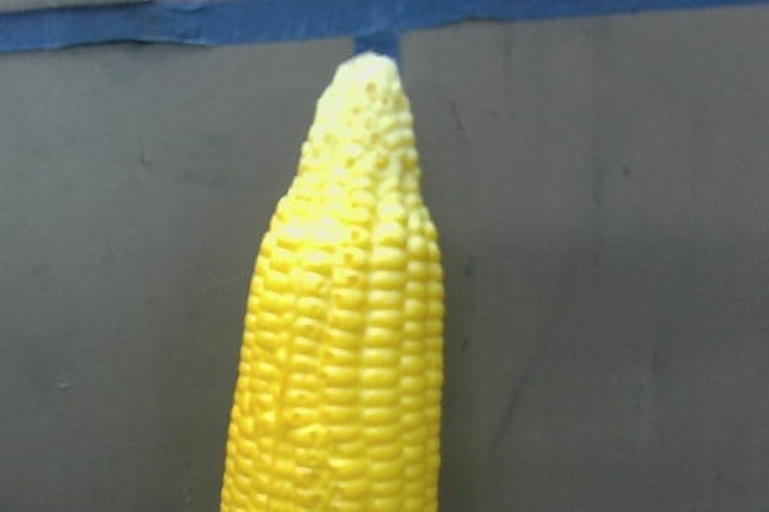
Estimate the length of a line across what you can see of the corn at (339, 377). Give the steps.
Physical span ≈ 4.3 cm
Edges: (239, 371), (441, 385)
Span in the image = √((441 - 239)² + (385 - 371)²) = 202 px
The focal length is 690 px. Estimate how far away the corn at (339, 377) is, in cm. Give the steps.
Distance from the camera = focal length × physical span / span in the image = 690 × 4.3 / 202 = 14.7 cm
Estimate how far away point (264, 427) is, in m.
0.14
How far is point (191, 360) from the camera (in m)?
0.18
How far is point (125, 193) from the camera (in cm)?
17.4
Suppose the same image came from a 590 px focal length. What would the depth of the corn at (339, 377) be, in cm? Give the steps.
Distance from the camera = focal length × physical span / span in the image = 590 × 4.3 / 202 = 12.6 cm
